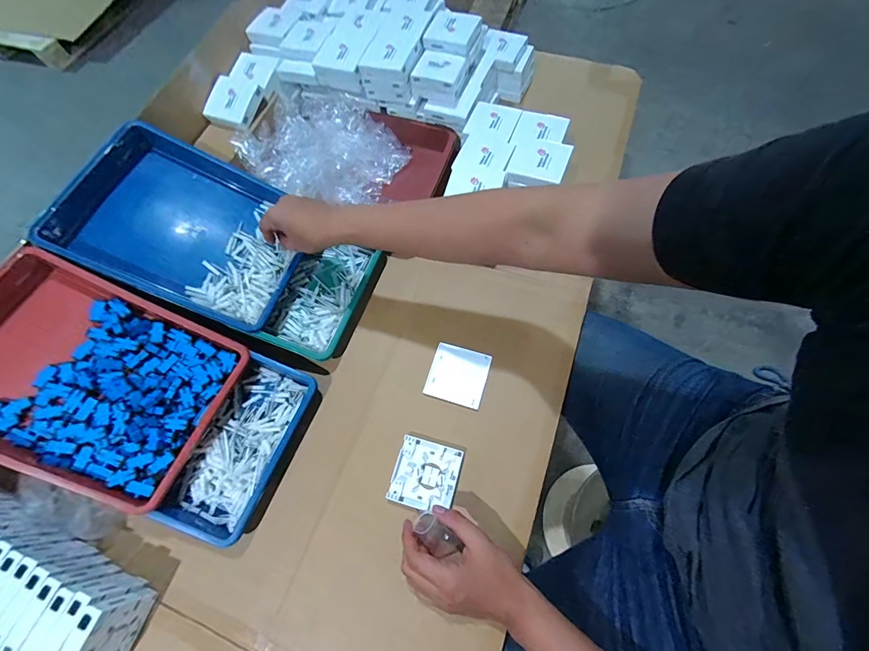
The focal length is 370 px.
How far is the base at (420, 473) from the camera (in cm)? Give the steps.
Opposite edges: (436, 441), (415, 510)
Physical size ~ 10.0 cm
Size in pixels = sqrt((436 - 415)**2 + (510 - 441)**2) = 72 px
Depth = focal length * physical size / size in pixels = 370 * 10.0 / 72 = 51.4 cm
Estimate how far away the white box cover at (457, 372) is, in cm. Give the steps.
Opposite edges: (430, 366), (485, 384)
Physical size ~ 8.9 cm
Size in pixels = sqrt((485 - 430)**2 + (384 - 366)**2) = 58 px
Depth = focal length * physical size / size in pixels = 370 * 8.9 / 58 = 56.8 cm
